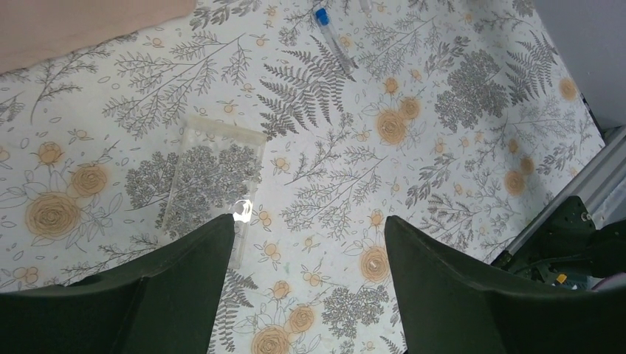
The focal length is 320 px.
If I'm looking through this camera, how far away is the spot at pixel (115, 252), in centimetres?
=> 29 centimetres from the camera.
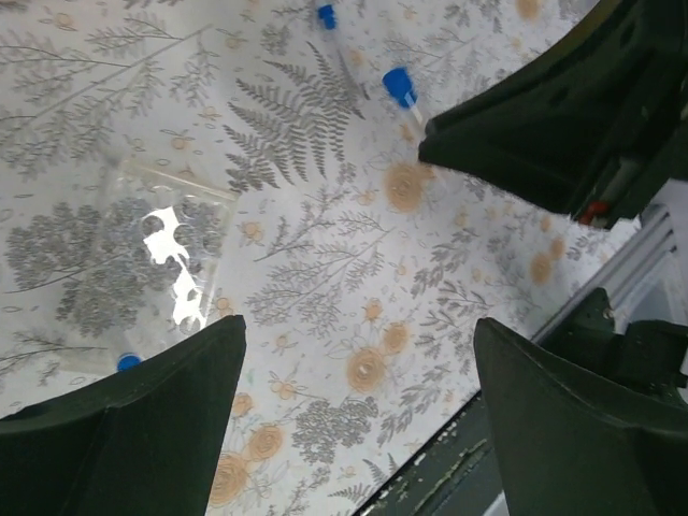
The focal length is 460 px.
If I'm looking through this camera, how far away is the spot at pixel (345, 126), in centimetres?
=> 40 centimetres from the camera.
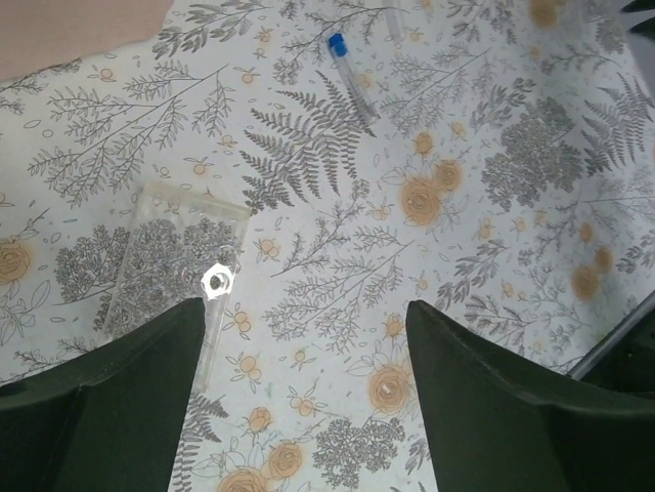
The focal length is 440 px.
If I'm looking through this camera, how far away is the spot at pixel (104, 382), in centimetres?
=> 8 centimetres from the camera.
